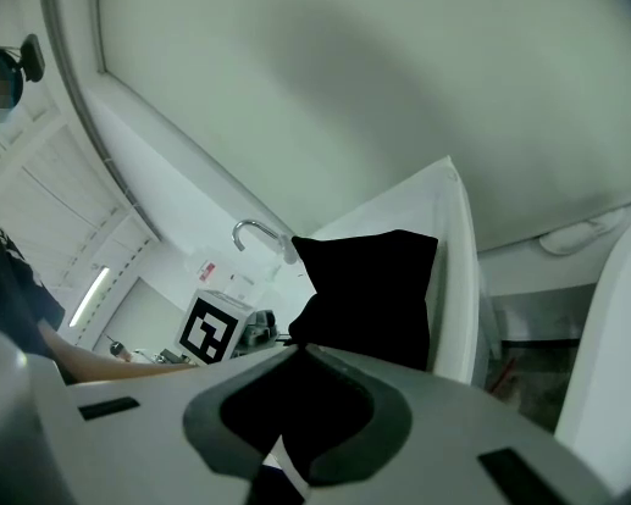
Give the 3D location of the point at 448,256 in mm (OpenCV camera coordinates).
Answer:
(160, 5, 197)

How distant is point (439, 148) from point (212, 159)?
2.971 ft

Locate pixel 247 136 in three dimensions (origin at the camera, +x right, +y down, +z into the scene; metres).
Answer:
(-0.243, -0.422, 0.574)

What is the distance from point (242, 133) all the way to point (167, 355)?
12.704 ft

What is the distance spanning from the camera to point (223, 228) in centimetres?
95.0

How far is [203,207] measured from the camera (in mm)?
866

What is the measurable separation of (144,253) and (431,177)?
4.56 meters

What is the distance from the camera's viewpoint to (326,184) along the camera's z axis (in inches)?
23.88

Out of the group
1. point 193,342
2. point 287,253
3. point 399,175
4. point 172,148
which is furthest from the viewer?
point 172,148

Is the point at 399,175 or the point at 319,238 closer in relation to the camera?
the point at 399,175

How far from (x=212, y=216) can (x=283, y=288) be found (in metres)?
0.55

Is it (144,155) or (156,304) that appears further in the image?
(156,304)

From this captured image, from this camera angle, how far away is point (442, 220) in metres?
0.26

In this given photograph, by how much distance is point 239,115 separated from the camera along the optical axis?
0.51 meters

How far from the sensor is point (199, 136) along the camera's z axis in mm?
666

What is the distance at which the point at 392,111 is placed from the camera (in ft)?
1.13

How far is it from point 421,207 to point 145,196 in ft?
7.55

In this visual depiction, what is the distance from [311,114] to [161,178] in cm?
99.3

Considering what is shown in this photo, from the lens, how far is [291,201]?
0.77 metres

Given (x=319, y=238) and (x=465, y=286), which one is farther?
(x=319, y=238)

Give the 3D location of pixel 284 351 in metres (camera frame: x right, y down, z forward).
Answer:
(-0.017, 0.057, 0.097)

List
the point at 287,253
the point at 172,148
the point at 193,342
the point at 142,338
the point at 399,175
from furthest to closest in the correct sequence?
the point at 142,338, the point at 172,148, the point at 287,253, the point at 399,175, the point at 193,342

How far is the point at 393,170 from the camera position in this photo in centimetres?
46.0
